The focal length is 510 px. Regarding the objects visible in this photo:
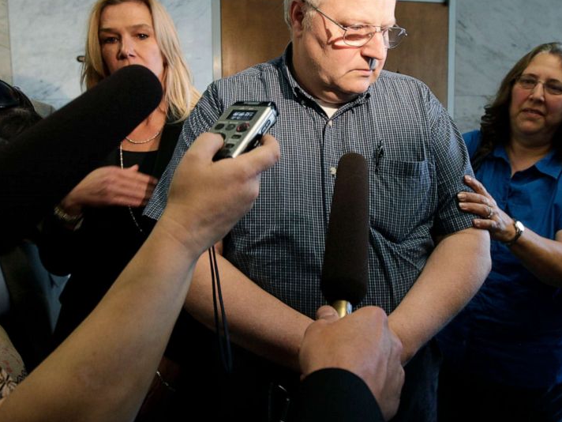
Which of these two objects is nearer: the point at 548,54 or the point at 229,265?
the point at 229,265

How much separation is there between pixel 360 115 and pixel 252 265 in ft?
1.51

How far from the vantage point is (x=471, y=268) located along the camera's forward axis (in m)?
1.20

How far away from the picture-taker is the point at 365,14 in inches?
46.1

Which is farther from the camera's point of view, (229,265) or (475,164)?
(475,164)

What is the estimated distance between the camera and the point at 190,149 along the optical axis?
0.59 m

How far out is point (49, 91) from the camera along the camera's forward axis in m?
2.70

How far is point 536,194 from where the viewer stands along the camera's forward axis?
1.66 m

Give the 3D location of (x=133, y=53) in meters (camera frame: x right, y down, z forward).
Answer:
(-0.50, -0.54, 1.70)

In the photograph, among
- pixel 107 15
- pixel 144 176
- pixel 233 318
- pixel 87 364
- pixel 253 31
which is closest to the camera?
pixel 87 364

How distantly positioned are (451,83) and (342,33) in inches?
127

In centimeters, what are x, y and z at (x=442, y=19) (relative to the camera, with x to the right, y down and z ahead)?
(127, -151, 401)

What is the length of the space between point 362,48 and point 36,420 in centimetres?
101

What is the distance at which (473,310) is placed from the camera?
1.68m

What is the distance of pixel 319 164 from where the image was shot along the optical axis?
1203mm

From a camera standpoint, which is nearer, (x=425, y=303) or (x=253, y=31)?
(x=425, y=303)

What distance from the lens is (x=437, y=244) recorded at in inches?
50.2

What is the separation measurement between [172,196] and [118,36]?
1378mm

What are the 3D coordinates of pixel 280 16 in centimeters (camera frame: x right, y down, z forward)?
(0, -145, 377)

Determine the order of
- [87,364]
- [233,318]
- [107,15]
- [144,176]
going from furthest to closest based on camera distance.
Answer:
[107,15] → [144,176] → [233,318] → [87,364]

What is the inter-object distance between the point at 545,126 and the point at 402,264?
855 mm

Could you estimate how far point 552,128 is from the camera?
5.63 feet

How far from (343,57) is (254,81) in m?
0.23
